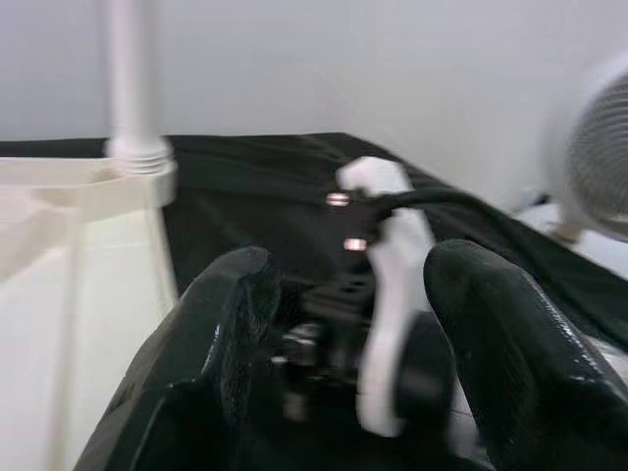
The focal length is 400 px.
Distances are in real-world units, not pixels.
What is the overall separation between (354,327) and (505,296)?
0.319 ft

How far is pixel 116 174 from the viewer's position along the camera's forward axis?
332mm

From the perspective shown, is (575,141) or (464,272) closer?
(464,272)

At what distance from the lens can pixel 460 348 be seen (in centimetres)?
8.1

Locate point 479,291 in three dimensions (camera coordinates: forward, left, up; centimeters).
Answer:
(7.2, -3.0, -1.0)

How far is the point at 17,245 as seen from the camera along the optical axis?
26.9cm

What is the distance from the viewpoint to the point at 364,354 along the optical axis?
0.501ft

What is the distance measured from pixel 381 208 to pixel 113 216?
256mm

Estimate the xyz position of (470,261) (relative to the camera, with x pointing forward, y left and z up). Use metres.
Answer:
(0.081, -0.032, -0.005)

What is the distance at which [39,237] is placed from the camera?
0.922ft

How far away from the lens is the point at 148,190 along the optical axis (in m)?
0.33

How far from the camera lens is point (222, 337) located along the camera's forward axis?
0.06 m

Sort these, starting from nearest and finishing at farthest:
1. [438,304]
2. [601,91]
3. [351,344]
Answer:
1. [438,304]
2. [351,344]
3. [601,91]

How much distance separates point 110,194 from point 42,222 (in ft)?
0.17

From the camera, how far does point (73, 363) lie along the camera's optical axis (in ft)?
0.66

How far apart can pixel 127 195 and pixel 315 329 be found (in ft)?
0.78

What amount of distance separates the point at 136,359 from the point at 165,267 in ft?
0.74

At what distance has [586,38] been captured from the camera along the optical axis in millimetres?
852

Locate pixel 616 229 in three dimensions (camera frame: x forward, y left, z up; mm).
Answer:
(545, -424, 12)

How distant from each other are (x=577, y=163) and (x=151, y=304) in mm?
572

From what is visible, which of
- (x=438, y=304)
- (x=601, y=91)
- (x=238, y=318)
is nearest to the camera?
(x=238, y=318)

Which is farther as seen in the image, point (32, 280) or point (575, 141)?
point (575, 141)

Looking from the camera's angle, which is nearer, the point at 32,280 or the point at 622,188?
the point at 32,280
